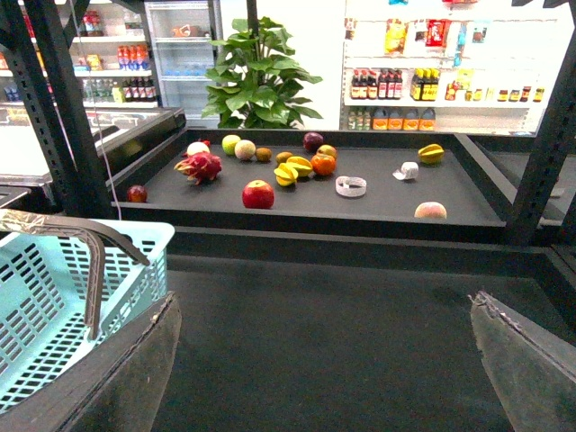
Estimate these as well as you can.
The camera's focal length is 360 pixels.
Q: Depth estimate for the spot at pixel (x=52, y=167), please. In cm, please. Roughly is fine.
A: 84 centimeters.
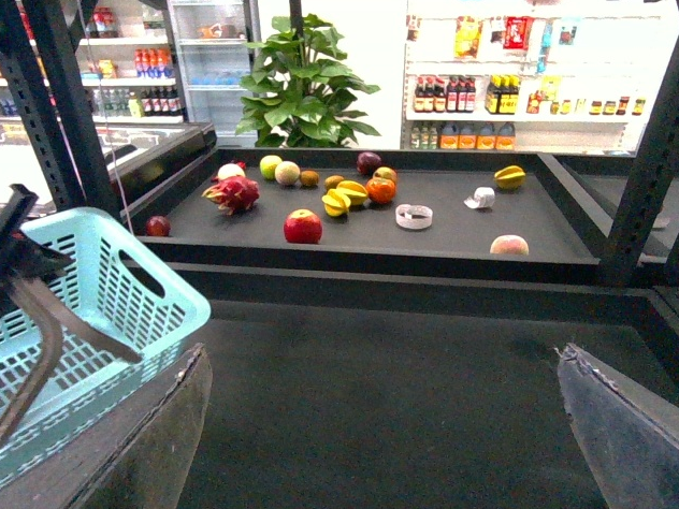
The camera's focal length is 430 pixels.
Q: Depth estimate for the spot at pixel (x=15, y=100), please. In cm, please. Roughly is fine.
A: 75 centimeters.
